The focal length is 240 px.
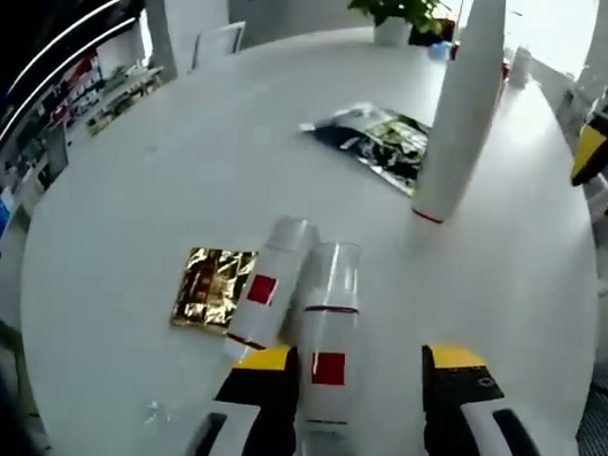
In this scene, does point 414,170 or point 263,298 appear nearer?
point 263,298

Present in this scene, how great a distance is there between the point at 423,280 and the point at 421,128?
20.0cm

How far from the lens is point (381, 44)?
67.6 centimetres

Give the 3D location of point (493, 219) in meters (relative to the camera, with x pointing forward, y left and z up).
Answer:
(0.165, -0.163, 0.010)

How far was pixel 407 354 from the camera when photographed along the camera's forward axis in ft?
0.385

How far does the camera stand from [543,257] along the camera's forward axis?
0.132 metres

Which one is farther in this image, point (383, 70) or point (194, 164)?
point (383, 70)

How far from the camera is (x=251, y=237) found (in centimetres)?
18.6

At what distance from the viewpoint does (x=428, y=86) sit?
365 mm

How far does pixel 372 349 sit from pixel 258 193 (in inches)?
6.21

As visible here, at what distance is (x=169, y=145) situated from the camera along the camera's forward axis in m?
0.318

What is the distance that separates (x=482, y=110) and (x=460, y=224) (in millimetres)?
119

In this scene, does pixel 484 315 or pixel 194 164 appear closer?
pixel 484 315

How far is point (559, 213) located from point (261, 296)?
1.005 ft

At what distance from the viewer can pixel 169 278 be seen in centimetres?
17.3

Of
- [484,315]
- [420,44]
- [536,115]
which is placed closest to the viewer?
[484,315]

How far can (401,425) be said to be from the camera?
0.302 ft

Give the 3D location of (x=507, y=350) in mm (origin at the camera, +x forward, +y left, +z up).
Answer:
(100, -128, -80)

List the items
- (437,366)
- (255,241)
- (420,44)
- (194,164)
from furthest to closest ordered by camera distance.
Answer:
(420,44), (194,164), (255,241), (437,366)

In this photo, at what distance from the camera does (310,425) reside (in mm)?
83

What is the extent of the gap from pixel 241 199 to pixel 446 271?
6.97 inches

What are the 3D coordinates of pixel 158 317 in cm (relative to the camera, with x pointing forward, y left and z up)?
(15.4, 11.6, -6.4)

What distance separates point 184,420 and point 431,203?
207 millimetres
